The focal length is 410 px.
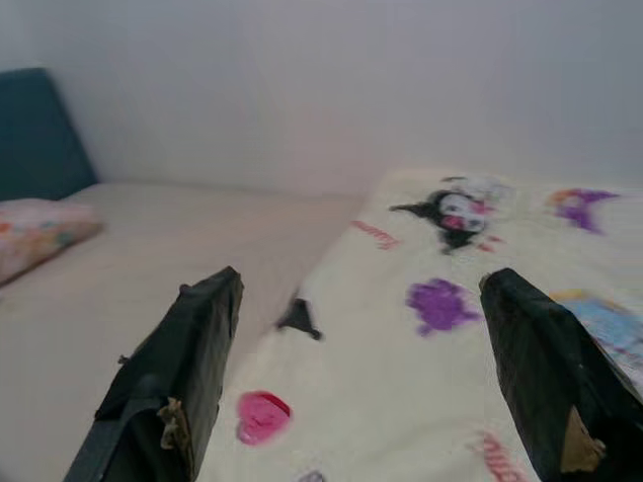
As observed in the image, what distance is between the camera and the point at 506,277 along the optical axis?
99mm

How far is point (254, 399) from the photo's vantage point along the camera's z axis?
520mm

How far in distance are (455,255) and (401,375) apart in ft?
0.985

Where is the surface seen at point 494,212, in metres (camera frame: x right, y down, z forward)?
(0.357, -0.060, 0.848)

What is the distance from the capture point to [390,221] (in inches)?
34.51

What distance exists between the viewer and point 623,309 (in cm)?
56.9

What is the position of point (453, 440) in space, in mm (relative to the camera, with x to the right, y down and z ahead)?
(140, 214, 441)

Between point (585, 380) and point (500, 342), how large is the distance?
0.096 feet

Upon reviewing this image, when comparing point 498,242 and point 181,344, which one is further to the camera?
point 498,242

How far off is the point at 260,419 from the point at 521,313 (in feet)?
1.541

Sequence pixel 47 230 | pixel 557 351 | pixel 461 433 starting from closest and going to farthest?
pixel 557 351 < pixel 461 433 < pixel 47 230

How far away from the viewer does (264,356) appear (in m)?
0.588

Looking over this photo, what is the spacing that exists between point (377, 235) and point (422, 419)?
0.428 m

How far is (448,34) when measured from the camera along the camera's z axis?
2.716 feet

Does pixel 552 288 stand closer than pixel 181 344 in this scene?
No

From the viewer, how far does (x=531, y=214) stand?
82.0 cm

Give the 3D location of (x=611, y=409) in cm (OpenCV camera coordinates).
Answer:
(4.3, 2.5, 6.1)

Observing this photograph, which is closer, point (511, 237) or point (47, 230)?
point (511, 237)

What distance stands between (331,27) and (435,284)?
62.1 cm

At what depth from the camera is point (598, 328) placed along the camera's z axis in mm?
545

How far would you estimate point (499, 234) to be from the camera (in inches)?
31.52

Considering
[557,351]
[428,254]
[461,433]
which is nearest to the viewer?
[557,351]

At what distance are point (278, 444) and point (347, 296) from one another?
0.273 meters
